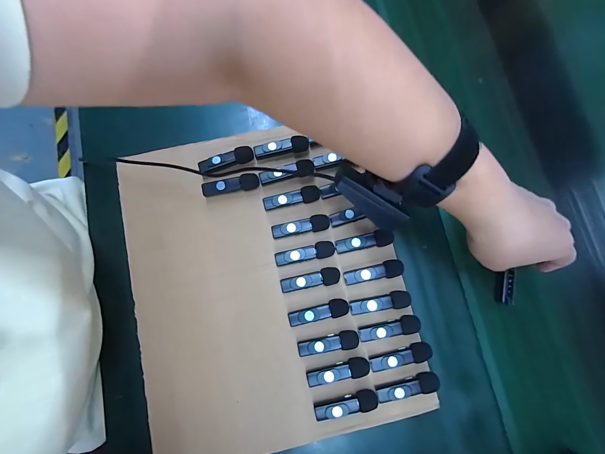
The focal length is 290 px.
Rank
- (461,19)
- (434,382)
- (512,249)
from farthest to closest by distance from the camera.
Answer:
(461,19), (434,382), (512,249)

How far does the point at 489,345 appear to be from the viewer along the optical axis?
1.100 feet

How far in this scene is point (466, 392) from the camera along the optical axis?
0.310 m

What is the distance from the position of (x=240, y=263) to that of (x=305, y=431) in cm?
18.7

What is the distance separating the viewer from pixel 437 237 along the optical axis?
0.349 m

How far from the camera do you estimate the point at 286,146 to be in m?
0.339

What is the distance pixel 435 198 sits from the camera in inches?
8.05

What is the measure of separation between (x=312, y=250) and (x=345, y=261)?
41mm

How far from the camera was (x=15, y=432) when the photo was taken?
181mm

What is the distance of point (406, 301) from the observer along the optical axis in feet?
1.011

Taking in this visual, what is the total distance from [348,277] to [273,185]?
13.9 cm

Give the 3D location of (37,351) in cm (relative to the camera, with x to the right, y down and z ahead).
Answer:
(-18.7, 8.8, 20.2)

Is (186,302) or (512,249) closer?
(512,249)

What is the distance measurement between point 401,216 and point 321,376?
0.181 meters

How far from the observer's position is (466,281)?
347 mm

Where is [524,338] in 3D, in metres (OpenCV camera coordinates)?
(0.266, 0.134, 0.342)

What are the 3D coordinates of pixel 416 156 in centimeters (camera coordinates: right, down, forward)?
(7.2, -4.4, 17.9)

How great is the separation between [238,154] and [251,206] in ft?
0.208

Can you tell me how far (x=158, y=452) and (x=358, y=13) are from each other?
0.402m

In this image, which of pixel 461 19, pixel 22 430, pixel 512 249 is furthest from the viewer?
pixel 461 19

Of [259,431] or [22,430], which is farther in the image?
[259,431]

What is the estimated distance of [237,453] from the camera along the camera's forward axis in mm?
288

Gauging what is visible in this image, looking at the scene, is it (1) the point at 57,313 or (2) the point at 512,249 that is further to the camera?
(2) the point at 512,249
